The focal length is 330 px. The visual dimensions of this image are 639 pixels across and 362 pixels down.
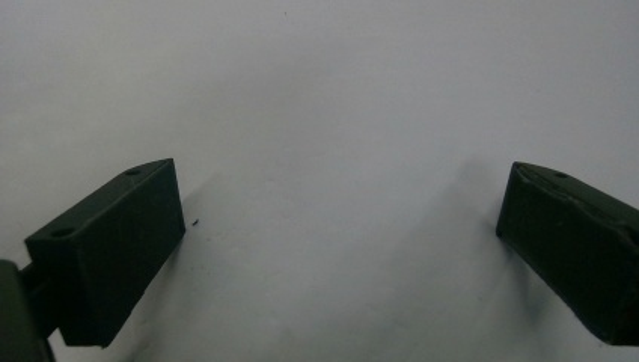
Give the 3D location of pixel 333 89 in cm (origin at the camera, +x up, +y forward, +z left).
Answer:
(3.3, 11.8, -0.5)

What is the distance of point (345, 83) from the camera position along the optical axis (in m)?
0.119

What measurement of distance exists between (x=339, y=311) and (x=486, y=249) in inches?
1.85

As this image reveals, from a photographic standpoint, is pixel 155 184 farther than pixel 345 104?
No

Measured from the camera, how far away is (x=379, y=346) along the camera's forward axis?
0.279 feet

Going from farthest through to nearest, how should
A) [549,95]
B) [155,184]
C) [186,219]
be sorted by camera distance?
[549,95]
[186,219]
[155,184]

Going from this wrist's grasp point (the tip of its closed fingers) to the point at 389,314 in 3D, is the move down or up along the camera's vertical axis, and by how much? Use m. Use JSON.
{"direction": "down", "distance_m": 0.034}

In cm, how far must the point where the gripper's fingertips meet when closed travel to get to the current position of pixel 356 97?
3.3

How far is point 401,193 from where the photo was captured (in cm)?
10.3

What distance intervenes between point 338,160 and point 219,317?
0.189 feet

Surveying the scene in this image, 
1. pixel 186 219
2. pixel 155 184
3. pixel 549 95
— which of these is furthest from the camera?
pixel 549 95

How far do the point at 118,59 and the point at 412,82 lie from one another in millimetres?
110

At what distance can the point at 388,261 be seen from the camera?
9.4 cm

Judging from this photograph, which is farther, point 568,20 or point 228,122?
point 568,20

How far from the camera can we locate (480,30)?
5.22 inches

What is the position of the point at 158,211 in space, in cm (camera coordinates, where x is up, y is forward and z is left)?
(-0.7, 7.6, 3.7)

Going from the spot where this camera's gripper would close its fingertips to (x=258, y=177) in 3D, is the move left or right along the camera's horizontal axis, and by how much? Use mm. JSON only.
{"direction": "left", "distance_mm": 29}

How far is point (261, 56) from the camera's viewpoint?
12.3cm

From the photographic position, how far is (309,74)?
0.396ft

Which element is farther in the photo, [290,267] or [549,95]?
[549,95]

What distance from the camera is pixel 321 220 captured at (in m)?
0.098

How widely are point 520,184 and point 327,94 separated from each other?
68 mm

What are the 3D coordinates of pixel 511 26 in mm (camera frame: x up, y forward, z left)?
(64, 134, -79)

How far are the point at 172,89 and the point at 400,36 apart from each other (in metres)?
0.089

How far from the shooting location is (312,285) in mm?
91

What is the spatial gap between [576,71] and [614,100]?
0.017m

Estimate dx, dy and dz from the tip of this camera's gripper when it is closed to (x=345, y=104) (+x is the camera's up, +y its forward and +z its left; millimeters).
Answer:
(29, 4, 1)
